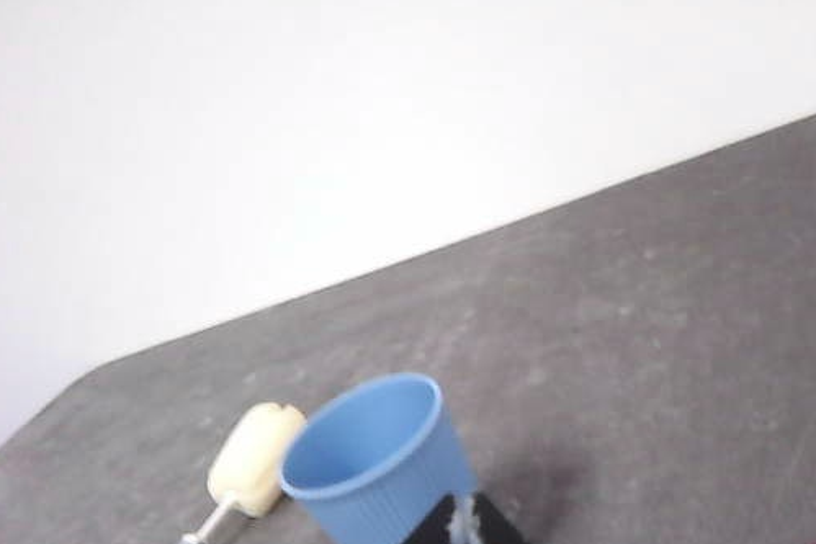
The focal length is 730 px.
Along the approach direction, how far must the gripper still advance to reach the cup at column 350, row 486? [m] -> 0.145 metres
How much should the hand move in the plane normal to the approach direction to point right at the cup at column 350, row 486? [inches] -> 1.8 inches left / 3.1 inches down
